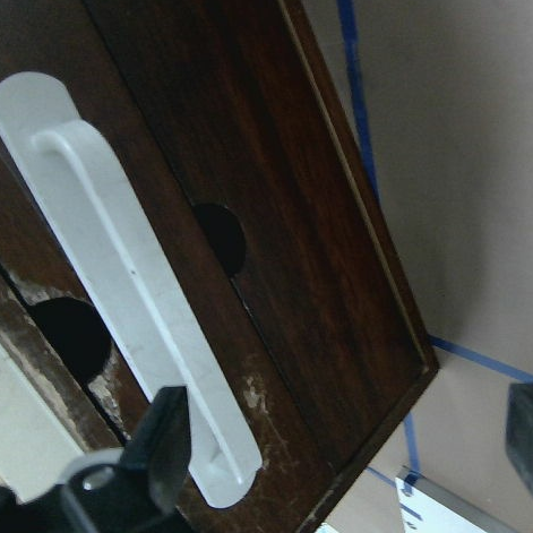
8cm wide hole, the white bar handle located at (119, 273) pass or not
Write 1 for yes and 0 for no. 1
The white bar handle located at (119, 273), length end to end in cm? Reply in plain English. From one end to the other, the white bar handle located at (119, 273) is roughly 18.5cm.
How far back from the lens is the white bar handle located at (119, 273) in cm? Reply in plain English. From the viewpoint of this photo, the white bar handle located at (119, 273) is 19.5cm away.
